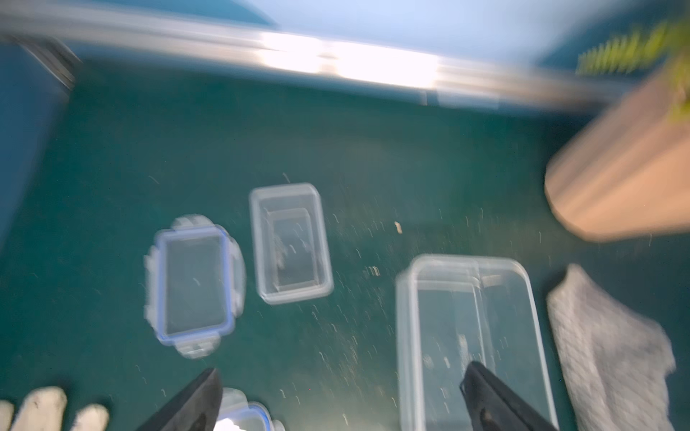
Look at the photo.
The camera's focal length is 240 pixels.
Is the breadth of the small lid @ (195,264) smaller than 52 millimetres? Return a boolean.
False

